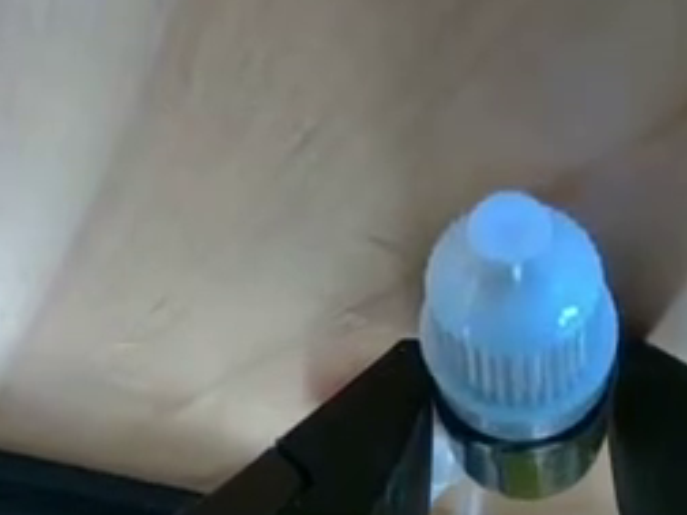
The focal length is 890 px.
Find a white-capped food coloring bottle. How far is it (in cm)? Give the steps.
Location: (513, 336)
Edges: (428, 370), (618, 319)
Apparent size = √((618 - 428)² + (370 - 319)²) = 197 px
Physical size ≈ 1.9 cm
Distance from the camera = focal length · physical size / apparent size = 890 · 1.9 / 197 = 8.6 cm
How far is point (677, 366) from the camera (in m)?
0.09
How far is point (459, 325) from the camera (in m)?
0.08
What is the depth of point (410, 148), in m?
0.07
